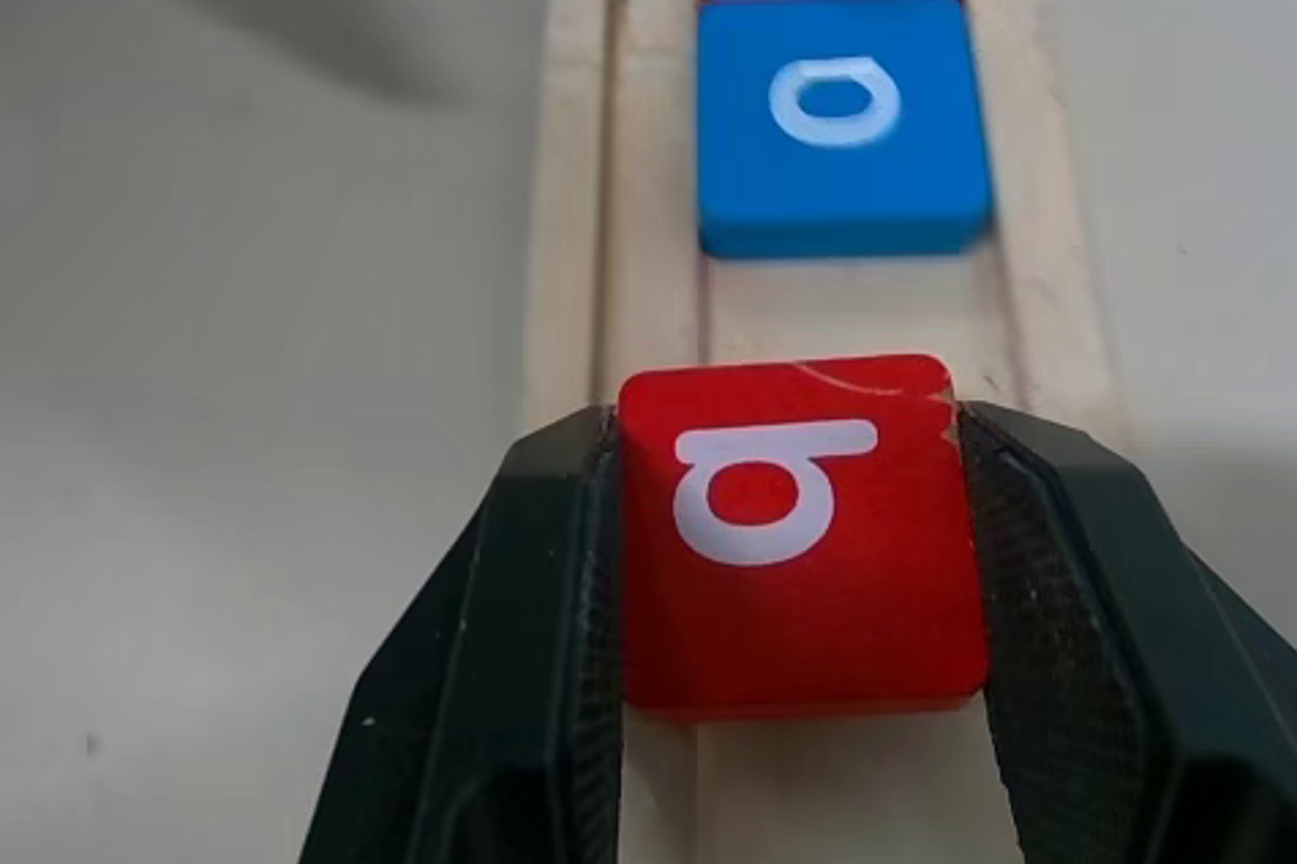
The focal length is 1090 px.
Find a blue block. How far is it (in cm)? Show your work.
Position in the image: (840, 107)
Edges: (699, 130), (982, 121)
Size in pixels = √((982 - 699)² + (130 - 121)²) = 283 px
Real size ≈ 3.0 cm
Distance = focal length · real size / size in pixels = 1090 · 3.0 / 283 = 11.6 cm
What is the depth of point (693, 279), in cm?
11.6
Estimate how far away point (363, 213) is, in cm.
12.7
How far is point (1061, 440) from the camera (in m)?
0.087
